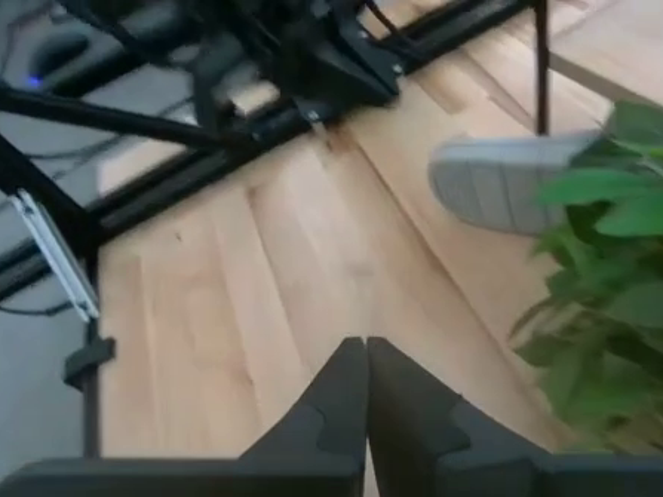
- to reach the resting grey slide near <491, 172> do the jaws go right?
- yes
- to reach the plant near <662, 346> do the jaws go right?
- yes
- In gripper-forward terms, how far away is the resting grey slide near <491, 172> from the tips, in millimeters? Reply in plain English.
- The approach depth from the fingertips to the resting grey slide near <491, 172> is about 244 millimeters.
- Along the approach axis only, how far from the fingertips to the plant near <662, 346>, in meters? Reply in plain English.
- The approach depth from the fingertips to the plant near <662, 346> is about 0.051 meters.
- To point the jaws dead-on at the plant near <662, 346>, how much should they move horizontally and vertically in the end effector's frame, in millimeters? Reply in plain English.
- The sideways and vertical offset from the gripper's axis to the plant near <662, 346> is 108 millimeters right and 28 millimeters down.
